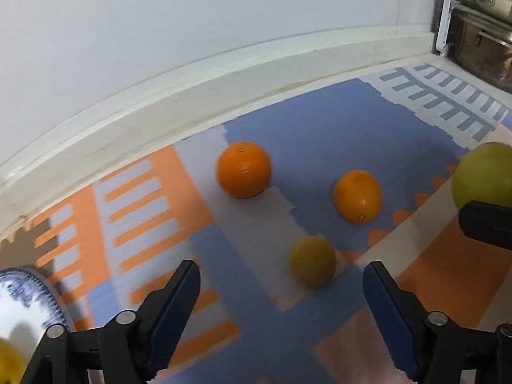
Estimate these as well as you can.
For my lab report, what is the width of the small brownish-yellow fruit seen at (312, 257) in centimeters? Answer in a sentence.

I'd put it at 2.5 centimeters.

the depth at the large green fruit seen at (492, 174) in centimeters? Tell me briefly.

9.5 centimeters from the camera.

